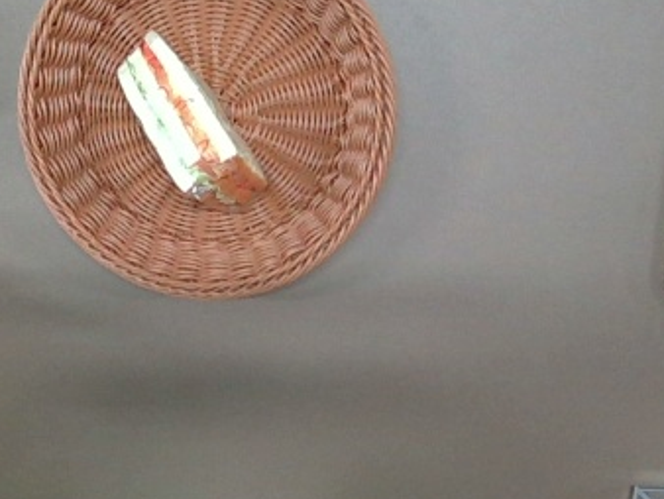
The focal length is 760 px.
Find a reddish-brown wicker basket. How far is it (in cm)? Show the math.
Pixel: (258, 12)
Edges: (20, 105), (393, 105)
Size in the image = 393 - 20 = 373 px
Actual size ≈ 28.8 cm
Distance = focal length · actual size / size in the image = 760 · 28.8 / 373 = 58.7 cm
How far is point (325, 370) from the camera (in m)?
0.698
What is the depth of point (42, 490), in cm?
72.8
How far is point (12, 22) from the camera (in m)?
0.620
